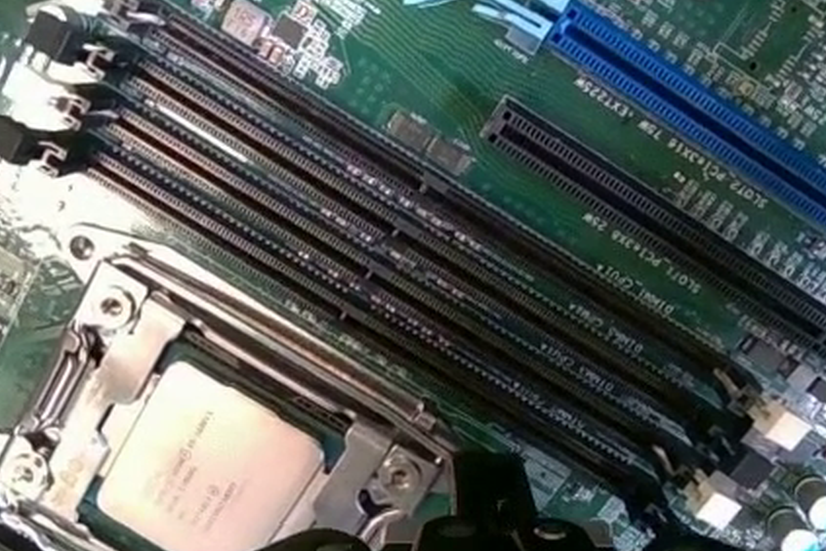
Ignore everything else; how wide is the cpu? A rough figure will do.
I'd estimate 4 cm.
how far away is the motherboard from the camera in this shot
A rough figure will do.
The motherboard sits about 14 cm away.
